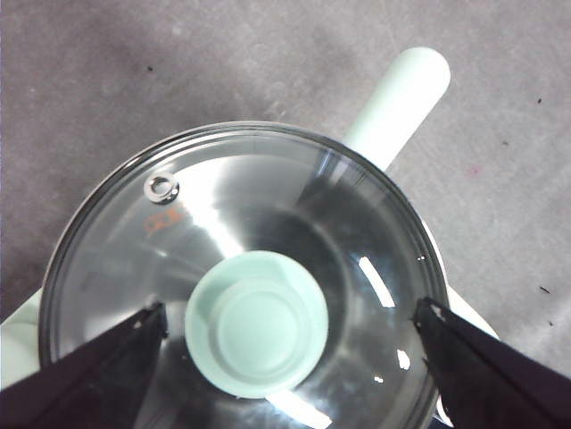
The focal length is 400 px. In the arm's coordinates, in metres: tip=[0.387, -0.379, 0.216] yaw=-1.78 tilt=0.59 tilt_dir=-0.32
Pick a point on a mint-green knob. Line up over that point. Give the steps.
Mint-green knob: at (257, 324)
Where the gripper would land: (295, 312)
Gap right in the image ≈ -0.012 m
Gap up in the image ≈ -0.003 m
Image right, in the arm's axes = (cos(yaw), sin(yaw)) = (cos(-1.78), sin(-1.78)) = (-0.208, -0.978)
Image up, in the arm's axes = (-sin(yaw), cos(yaw)) = (0.978, -0.208)
Move = gap right × image right + gap up × image up = -0.012 × (-0.208, -0.978) + (-0.003) × (0.978, -0.208) = (0.000, 0.012) m
New position = tip + move = (0.387, -0.379) + (0.000, 0.012) = (0.387, -0.367) m
Distance to move = √(0.000² + 0.012²) = 0.012 m
Lined up already (within 0.02 m)? 0.012 < 0.02, so yes
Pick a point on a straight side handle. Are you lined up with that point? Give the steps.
Straight side handle: at (397, 107)
Where the gripper would land: (295, 312)
Gap right in the image ≈ 0.057 m
Gap up in the image ≈ 0.099 m
Image right, in the arm's axes = (cos(yaw), sin(yaw)) = (cos(-1.78), sin(-1.78)) = (-0.208, -0.978)
Image up, in the arm's axes = (-sin(yaw), cos(yaw)) = (0.978, -0.208)
Move = gap right × image right + gap up × image up = 0.057 × (-0.208, -0.978) + 0.099 × (0.978, -0.208) = (0.085, -0.076) m
New position = tip + move = (0.387, -0.379) + (0.085, -0.076) = (0.472, -0.455) m
Distance to move = √(0.085² + (-0.076)²) = 0.114 m
Lined up (within 0.02 m)? 0.114 ≥ 0.02, so no
